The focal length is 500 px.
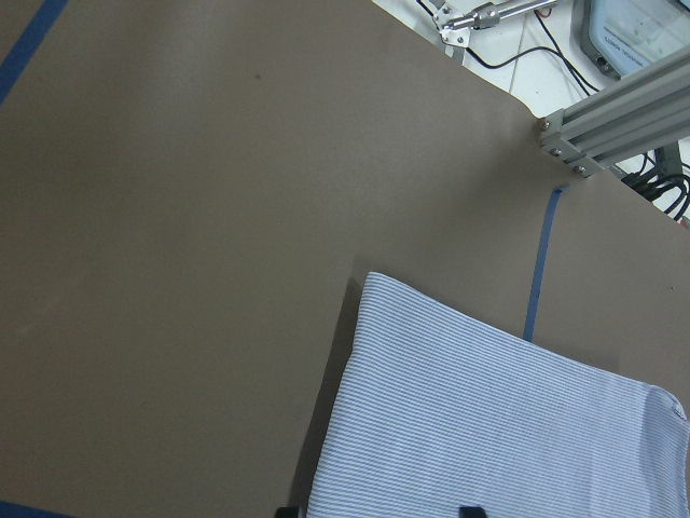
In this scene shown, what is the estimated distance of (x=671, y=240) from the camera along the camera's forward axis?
53.2 centimetres

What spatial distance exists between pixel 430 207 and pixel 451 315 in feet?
0.276

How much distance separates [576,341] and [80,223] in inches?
15.43

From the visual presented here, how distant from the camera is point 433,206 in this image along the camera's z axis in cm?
39.0

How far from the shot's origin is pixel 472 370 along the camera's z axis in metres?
0.376

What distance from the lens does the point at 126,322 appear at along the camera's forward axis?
10.83 inches

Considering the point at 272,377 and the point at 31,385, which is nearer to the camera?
the point at 31,385

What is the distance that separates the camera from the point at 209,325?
295 mm

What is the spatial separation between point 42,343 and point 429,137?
30.0 cm

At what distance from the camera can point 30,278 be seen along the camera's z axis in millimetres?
258

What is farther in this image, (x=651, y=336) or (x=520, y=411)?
(x=651, y=336)

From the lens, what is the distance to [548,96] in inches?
25.45

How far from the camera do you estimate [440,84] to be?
0.417m

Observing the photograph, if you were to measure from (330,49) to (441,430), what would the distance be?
11.31 inches

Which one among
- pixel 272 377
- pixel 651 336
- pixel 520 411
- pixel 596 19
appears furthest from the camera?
pixel 596 19

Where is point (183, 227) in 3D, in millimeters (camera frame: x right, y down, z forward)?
(-96, -21, 299)

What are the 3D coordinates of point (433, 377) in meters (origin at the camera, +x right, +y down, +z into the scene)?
(0.063, 0.083, 0.360)

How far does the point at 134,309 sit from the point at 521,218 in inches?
12.41

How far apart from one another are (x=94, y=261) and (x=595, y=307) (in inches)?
16.12

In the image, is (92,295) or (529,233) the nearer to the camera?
(92,295)

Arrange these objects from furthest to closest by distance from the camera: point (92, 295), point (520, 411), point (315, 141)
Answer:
point (520, 411) > point (315, 141) > point (92, 295)

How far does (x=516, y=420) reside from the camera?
15.17 inches

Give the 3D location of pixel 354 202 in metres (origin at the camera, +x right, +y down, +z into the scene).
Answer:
(0.006, -0.042, 0.357)
